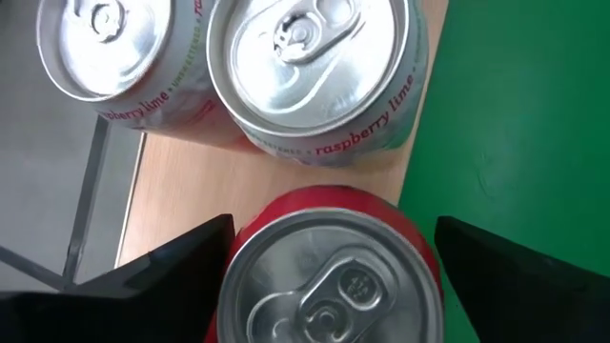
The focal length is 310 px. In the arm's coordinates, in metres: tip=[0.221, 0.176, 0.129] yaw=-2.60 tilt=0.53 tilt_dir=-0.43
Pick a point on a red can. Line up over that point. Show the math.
Red can: at (334, 275)
Going straight down, the gripper lands at: (336, 228)
Error right in the image ≈ 0.007 m
Error up in the image ≈ -0.009 m
Image right, in the arm's axes = (cos(yaw), sin(yaw)) = (cos(-2.60), sin(-2.60)) = (-0.857, -0.516)
Image up, in the arm's axes = (-sin(yaw), cos(yaw)) = (0.516, -0.857)
Move = error right × image right + error up × image up = 0.007 × (-0.857, -0.516) + (-0.009) × (0.516, -0.857) = (-0.011, 0.004) m
Goal = tip + move = (0.221, 0.176) + (-0.011, 0.004) = (0.210, 0.180) m
Distance to move = √((-0.011)² + 0.004²) = 0.012 m
Lined up to begin with (within 0.02 m)? 0.012 < 0.02, so yes
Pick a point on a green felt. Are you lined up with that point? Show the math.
Green felt: at (509, 171)
Going straight down, the gripper lands at: (336, 228)
Error right in the image ≈ 0.088 m
Error up in the image ≈ 0.029 m
Image right, in the arm's axes = (cos(yaw), sin(yaw)) = (cos(-2.60), sin(-2.60)) = (-0.857, -0.516)
Image up, in the arm's axes = (-sin(yaw), cos(yaw)) = (0.516, -0.857)
Move = error right × image right + error up × image up = 0.088 × (-0.857, -0.516) + 0.029 × (0.516, -0.857) = (-0.060, -0.070) m
Goal = tip + move = (0.221, 0.176) + (-0.060, -0.070) = (0.161, 0.106) m
Distance to move = √((-0.060)² + (-0.070)²) = 0.092 m
Lined up (within 0.02 m)? 0.092 ≥ 0.02, so no
